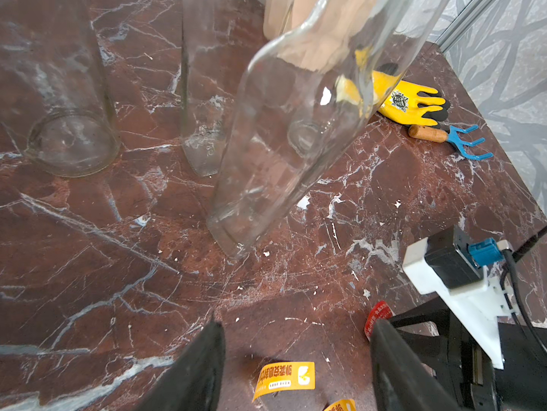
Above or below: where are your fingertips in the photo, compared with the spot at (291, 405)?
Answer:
above
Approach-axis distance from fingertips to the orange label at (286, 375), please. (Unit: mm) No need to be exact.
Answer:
around 74 mm
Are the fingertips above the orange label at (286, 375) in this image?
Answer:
yes
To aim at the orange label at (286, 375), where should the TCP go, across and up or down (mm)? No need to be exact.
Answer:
left 9 mm; down 158 mm
